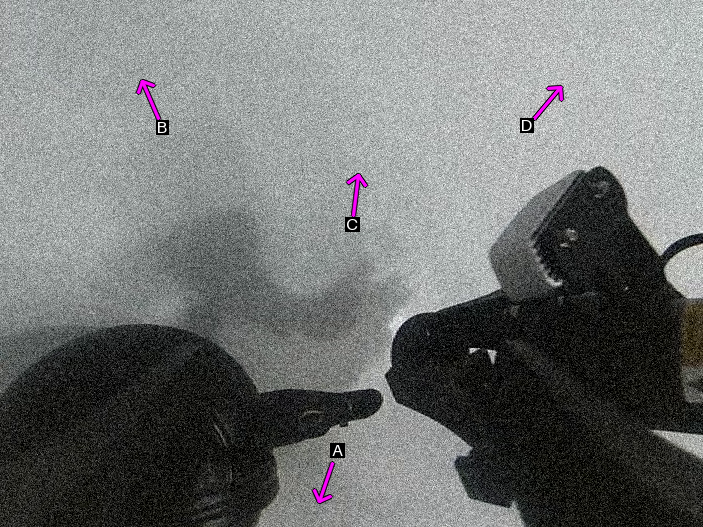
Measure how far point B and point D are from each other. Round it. 26 cm
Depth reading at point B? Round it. 32 cm
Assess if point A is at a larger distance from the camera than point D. No
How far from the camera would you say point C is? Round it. 36 cm
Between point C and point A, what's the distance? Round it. 17 cm
